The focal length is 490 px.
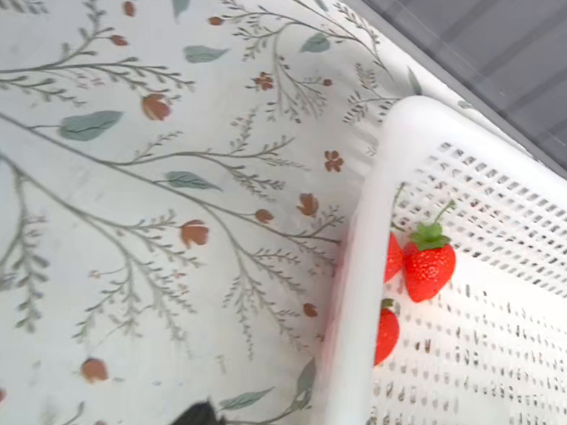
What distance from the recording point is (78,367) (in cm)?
26.7

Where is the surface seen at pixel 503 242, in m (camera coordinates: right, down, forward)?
(0.170, 0.024, 0.356)

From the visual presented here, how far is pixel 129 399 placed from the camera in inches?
10.64

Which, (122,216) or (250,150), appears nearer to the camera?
(122,216)

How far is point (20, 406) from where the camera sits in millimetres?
255

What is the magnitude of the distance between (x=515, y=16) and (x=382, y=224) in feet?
0.978

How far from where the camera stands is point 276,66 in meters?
0.364

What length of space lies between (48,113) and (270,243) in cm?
13.0

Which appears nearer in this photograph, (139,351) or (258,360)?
(139,351)

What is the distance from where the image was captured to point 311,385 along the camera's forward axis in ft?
1.003

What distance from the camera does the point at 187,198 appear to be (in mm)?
309

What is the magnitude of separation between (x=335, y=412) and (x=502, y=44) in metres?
0.376

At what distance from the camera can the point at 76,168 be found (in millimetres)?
291

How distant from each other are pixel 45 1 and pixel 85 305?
0.516 ft

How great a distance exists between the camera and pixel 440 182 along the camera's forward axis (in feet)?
1.043

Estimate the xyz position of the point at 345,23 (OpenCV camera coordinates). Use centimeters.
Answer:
(5.1, -15.1, 40.7)

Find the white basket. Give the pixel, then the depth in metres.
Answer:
(353, 318), 0.210 metres

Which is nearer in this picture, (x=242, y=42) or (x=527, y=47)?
(x=242, y=42)
